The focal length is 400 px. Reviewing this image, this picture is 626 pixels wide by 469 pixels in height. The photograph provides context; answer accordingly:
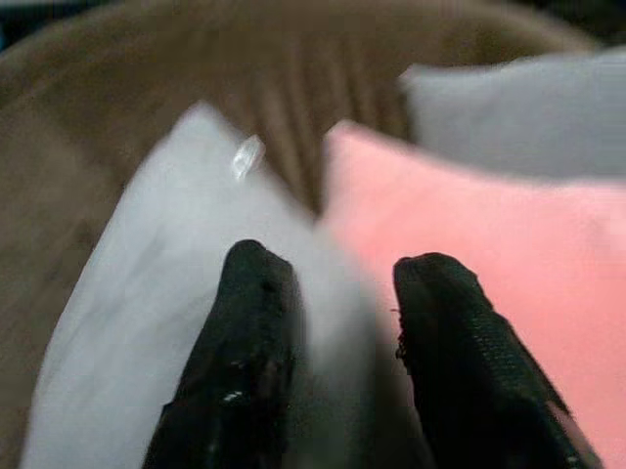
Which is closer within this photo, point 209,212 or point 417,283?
point 417,283

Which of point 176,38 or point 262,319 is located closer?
point 262,319

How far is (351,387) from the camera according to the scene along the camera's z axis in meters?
0.086

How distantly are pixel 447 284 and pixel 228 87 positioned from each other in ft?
1.180

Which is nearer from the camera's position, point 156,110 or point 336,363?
point 336,363

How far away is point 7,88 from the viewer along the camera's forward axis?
1.073 feet

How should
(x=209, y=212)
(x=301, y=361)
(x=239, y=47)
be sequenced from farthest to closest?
(x=239, y=47), (x=209, y=212), (x=301, y=361)

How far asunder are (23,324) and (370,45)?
0.412 metres

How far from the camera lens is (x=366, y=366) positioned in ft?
0.294

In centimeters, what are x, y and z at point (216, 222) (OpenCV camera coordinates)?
(-3.7, -0.4, 15.2)

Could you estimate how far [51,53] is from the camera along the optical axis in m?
0.344

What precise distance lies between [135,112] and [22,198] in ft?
0.383

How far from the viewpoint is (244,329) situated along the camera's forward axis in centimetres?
6.3

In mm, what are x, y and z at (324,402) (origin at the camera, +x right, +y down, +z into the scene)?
(2, 36, 84)

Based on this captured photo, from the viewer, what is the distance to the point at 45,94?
0.335 m

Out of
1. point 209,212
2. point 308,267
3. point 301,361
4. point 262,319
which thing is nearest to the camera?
point 262,319

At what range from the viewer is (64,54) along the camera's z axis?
34.6 centimetres

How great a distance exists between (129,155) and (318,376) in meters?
0.334

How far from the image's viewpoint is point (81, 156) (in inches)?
13.50

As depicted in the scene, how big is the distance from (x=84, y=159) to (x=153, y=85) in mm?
91

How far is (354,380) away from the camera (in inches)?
3.42

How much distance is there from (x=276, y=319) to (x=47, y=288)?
336mm

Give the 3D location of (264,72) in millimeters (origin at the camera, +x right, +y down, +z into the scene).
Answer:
(-50, -160, 395)
